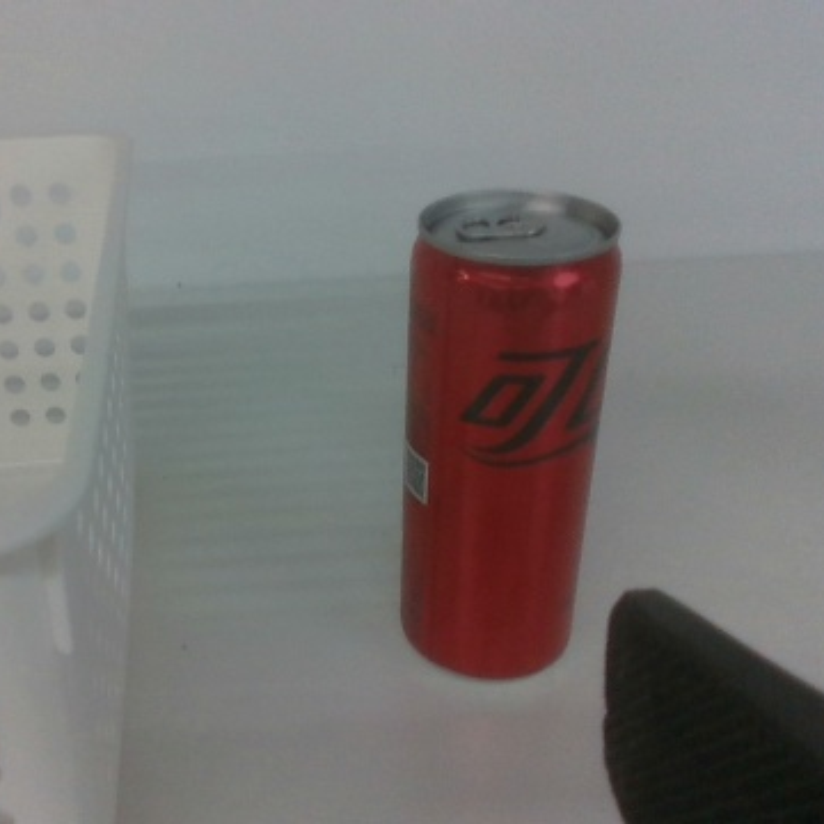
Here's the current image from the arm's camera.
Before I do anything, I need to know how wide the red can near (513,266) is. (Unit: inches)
Around 2.1 inches, I'd say.
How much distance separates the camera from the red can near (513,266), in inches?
Maybe 10.1 inches.
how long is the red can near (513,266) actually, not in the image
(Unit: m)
0.153 meters end to end.
